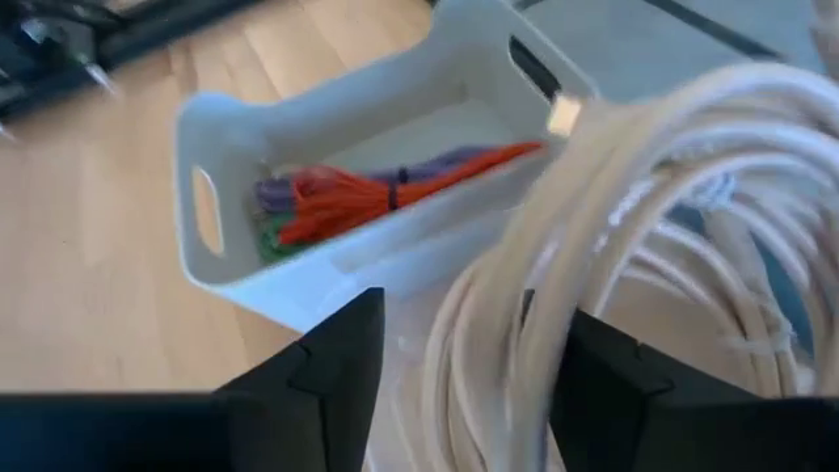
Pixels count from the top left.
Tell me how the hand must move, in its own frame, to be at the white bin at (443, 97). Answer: 7mm to the right; 40mm up; 215mm forward.
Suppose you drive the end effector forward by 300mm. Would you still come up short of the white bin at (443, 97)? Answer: No.
